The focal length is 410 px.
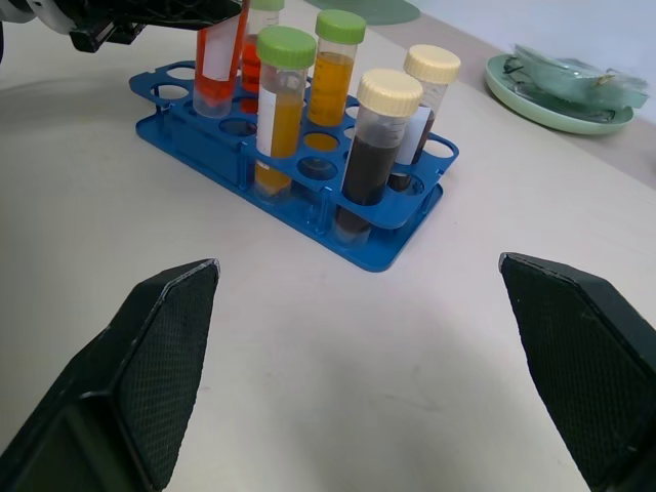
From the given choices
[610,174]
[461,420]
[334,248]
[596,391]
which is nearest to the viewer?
[596,391]

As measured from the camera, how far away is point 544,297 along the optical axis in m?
0.083

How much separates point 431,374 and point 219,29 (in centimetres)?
25.7

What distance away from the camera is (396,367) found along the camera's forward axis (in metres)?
0.228

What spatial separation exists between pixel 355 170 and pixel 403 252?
7.9 centimetres

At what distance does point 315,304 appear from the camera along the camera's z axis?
9.91 inches

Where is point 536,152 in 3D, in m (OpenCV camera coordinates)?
(0.238, -0.099, 0.439)

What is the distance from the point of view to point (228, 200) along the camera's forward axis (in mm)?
305

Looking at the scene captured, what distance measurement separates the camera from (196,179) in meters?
0.315

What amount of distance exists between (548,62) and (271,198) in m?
0.398

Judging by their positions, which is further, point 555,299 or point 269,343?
point 269,343

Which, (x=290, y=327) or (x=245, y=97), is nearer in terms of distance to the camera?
(x=290, y=327)

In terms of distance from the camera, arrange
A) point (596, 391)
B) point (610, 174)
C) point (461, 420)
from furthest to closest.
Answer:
point (610, 174), point (461, 420), point (596, 391)

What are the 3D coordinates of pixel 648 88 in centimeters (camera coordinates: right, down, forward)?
(44.5, -20.8, 53.9)

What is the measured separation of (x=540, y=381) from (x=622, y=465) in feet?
0.071

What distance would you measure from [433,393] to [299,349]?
0.251ft

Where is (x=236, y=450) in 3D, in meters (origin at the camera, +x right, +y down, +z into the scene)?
(-0.038, 0.096, 0.186)

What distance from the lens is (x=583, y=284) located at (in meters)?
0.074

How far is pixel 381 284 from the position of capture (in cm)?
27.2

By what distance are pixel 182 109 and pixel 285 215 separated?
112 mm

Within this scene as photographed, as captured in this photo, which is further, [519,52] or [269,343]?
[519,52]

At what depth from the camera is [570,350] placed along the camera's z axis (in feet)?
0.243

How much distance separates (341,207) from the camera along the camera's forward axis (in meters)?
0.271
